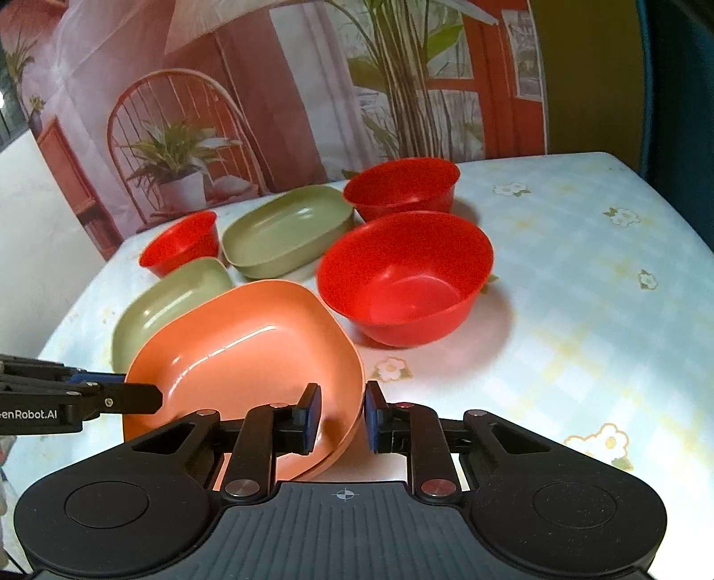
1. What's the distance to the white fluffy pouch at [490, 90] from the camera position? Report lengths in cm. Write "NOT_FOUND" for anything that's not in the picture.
NOT_FOUND
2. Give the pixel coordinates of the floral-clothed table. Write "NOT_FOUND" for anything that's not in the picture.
[580, 277]
